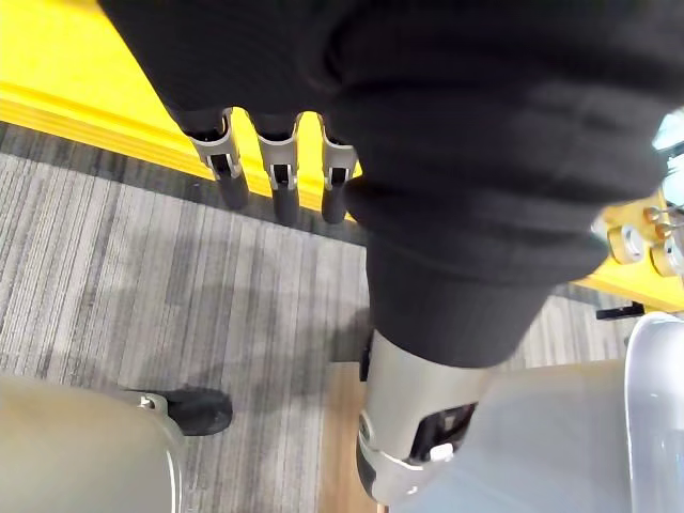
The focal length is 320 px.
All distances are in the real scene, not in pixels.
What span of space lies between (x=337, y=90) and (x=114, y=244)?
60.7cm

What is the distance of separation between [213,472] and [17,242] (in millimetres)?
462

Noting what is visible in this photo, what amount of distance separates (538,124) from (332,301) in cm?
62.5

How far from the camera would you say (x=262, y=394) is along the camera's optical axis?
0.57 metres

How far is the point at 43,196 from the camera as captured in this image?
508 mm

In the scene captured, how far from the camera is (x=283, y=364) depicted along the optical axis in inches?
23.33

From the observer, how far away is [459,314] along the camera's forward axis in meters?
0.07

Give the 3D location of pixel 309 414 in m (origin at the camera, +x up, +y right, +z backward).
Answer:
(-0.268, -0.074, -0.589)

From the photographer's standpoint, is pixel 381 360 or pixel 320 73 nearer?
pixel 320 73

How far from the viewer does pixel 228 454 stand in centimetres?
52.6

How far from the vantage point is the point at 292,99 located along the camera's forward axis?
77 millimetres

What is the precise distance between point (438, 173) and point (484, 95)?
0.042 feet

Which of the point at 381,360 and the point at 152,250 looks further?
the point at 152,250

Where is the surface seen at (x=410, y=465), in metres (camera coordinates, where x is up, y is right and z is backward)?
(-0.068, 0.021, -0.111)

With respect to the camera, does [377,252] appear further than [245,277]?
No

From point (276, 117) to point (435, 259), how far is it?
9.3 cm

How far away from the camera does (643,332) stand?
0.774ft

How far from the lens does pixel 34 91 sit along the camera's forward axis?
13.58 inches

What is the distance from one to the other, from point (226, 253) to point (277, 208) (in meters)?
0.45

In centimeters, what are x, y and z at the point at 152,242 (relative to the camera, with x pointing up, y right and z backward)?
(4.3, -33.8, -55.4)

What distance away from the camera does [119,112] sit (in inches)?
14.62

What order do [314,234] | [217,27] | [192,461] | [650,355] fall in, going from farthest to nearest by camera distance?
[314,234]
[192,461]
[650,355]
[217,27]

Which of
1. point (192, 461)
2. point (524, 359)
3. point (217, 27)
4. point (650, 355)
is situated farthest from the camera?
point (524, 359)
